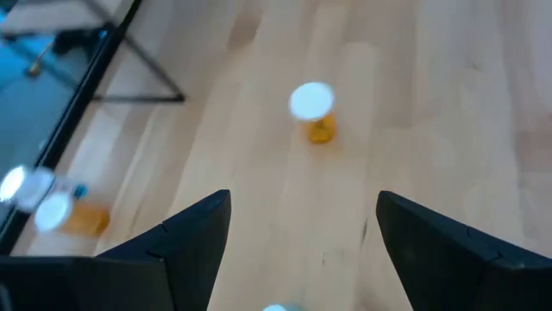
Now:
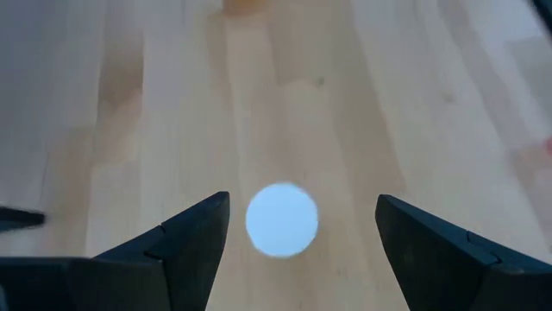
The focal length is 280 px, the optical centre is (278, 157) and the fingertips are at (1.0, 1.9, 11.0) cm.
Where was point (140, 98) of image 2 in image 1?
[251, 45]
